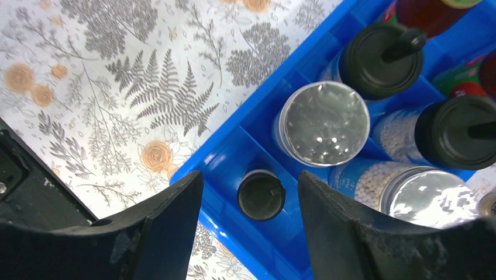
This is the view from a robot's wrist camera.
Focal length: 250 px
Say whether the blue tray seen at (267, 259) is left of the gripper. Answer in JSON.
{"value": false}
